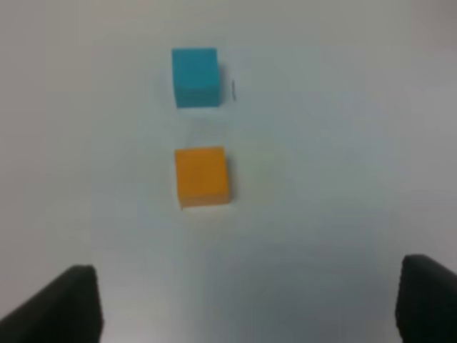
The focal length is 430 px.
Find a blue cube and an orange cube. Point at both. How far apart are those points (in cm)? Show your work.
Blue cube: at (194, 76), depth ~ 37.1 cm
Orange cube: at (201, 176), depth ~ 34.0 cm
Difference across the image ~ 8.7 cm
Depth difference = 37.1 - 34.0 = 3.1 cm
Total distance = sqrt(difference across the image**2 + depth difference**2) = sqrt(8.7**2 + 3.1**2) = 9.2 cm
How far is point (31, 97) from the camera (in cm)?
40.0
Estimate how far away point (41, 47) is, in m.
0.42
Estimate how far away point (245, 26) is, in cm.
44.0
